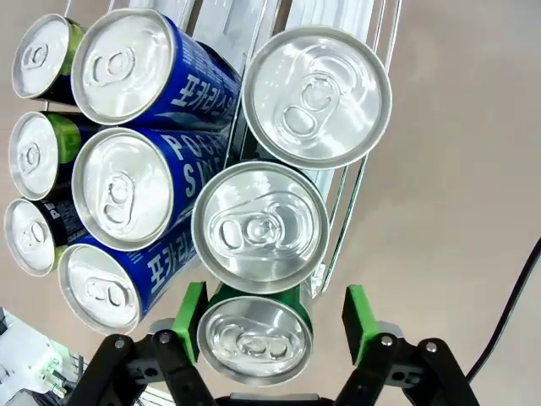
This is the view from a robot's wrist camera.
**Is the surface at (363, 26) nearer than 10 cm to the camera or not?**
no

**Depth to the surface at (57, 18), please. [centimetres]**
11.5

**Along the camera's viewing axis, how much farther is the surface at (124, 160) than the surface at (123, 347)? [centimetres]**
2.3

